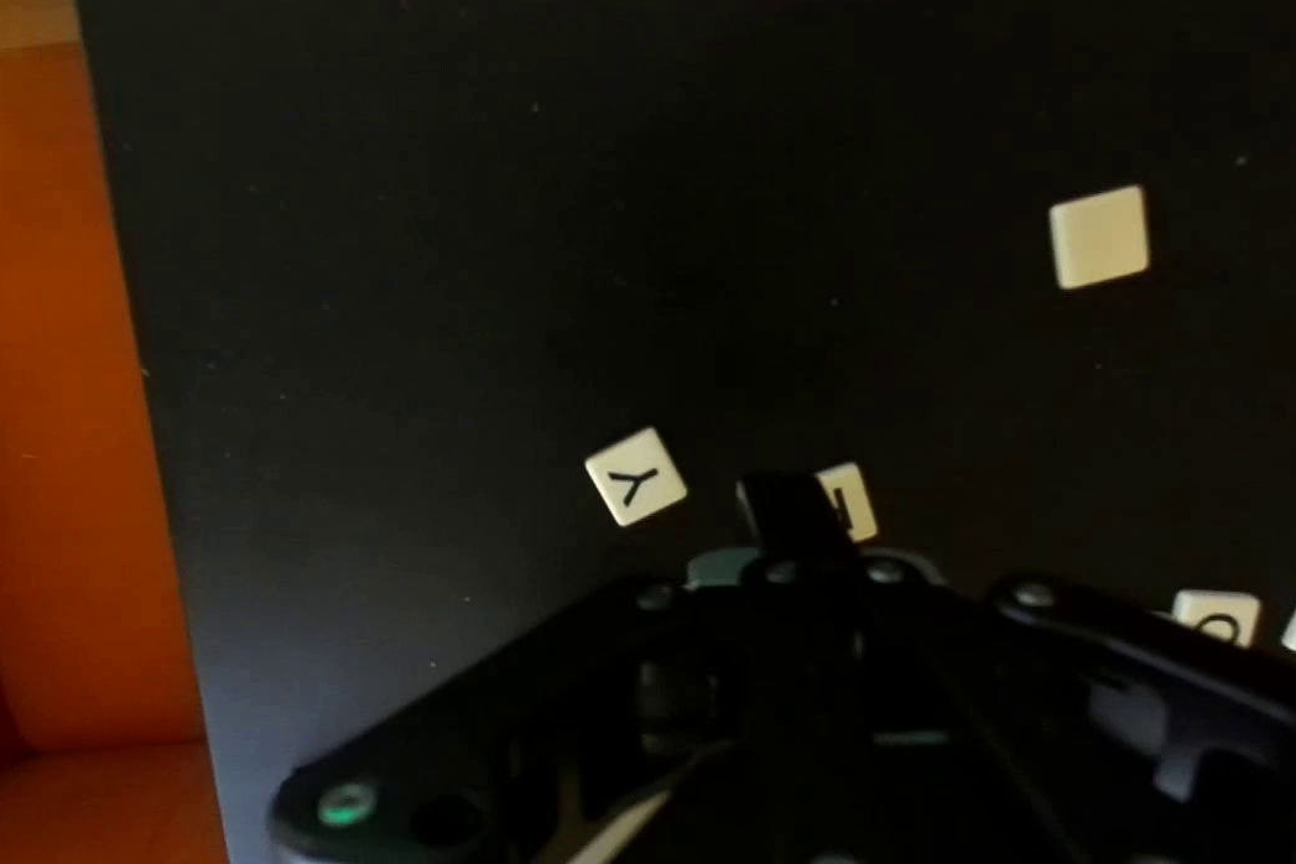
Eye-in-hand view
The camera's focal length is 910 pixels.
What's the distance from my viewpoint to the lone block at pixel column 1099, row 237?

Approximately 0.20 metres.

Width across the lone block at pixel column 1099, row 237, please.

Approximately 0.02 metres.

